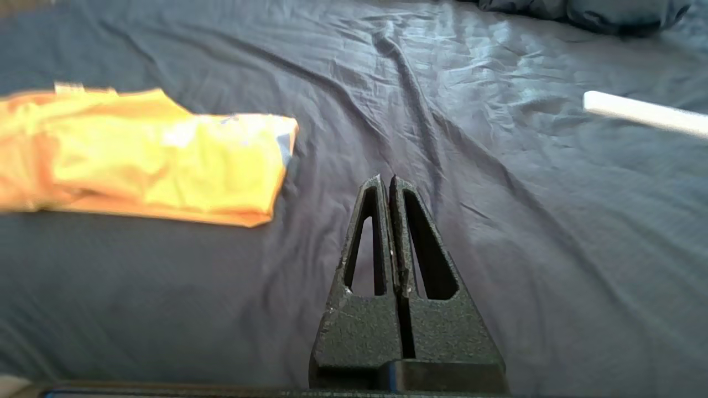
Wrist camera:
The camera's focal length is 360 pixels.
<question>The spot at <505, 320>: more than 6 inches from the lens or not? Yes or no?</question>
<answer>Yes</answer>
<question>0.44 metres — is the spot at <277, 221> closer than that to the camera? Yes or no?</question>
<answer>Yes</answer>
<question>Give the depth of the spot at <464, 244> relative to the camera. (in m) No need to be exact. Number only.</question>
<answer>0.34</answer>
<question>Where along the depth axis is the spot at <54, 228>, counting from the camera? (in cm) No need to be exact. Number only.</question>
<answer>33</answer>
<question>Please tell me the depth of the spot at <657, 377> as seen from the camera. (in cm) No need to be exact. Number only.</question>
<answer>28</answer>
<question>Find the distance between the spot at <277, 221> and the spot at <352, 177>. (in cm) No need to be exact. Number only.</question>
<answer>10</answer>
